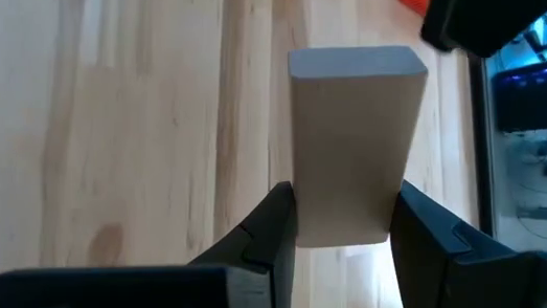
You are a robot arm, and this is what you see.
need width of the plain tan wooden bar block at (357, 85)
Answer in cm.
Answer:
3.0 centimeters
Give the depth of the plain tan wooden bar block at (357, 85) relative to the camera. Answer in cm.
Answer:
7.5 centimeters
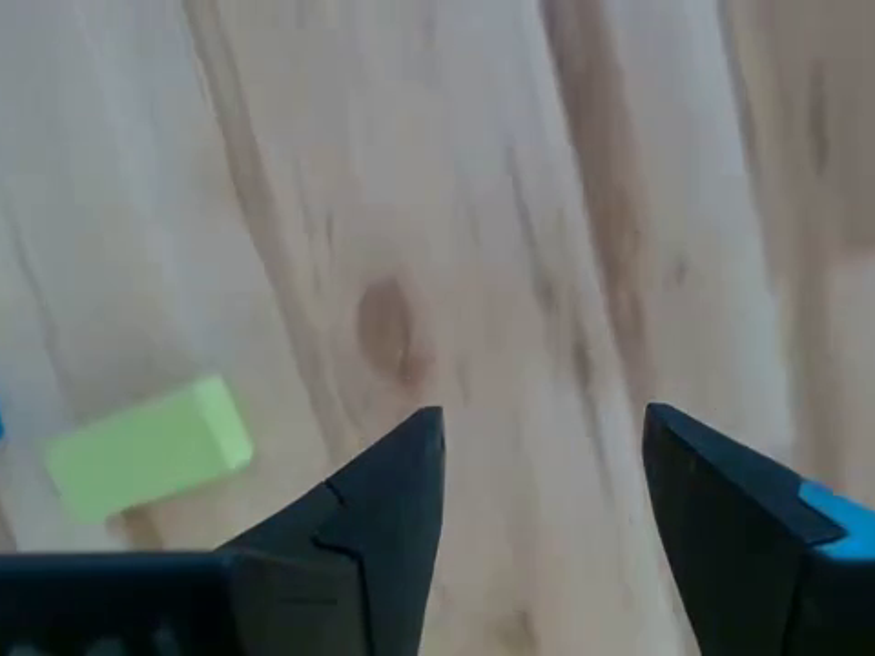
need width of the light green bar block at (174, 443)
Answer in cm.
Answer:
3.1 centimeters
Give the depth of the light green bar block at (174, 443) relative to the camera. Answer in cm.
Answer:
19.2 centimeters
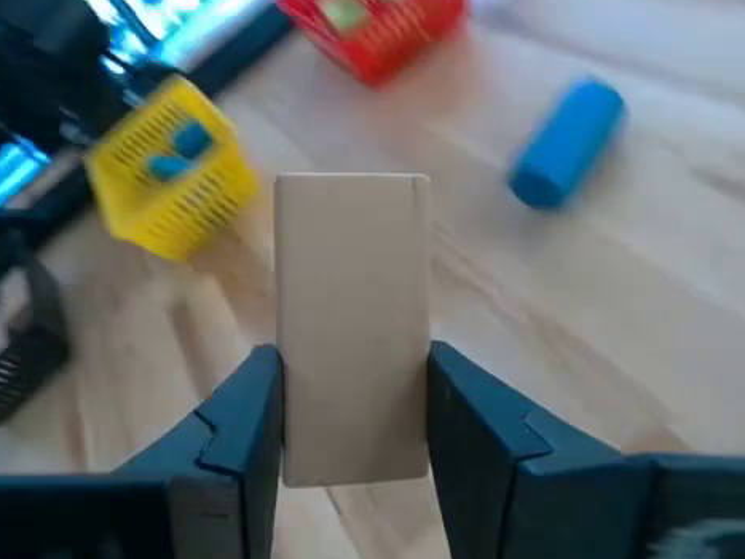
need width of the blue cylinder at (567, 144)
Answer in cm.
Answer:
3.1 centimeters
Give the depth of the blue cylinder at (567, 144) relative to the camera. Answer in cm.
Answer:
25.6 centimeters
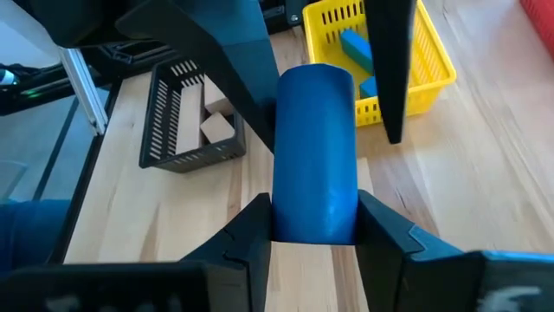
Give the depth of the yellow tray at (431, 70) relative to the camera. Answer in cm.
Answer:
25.9 centimeters
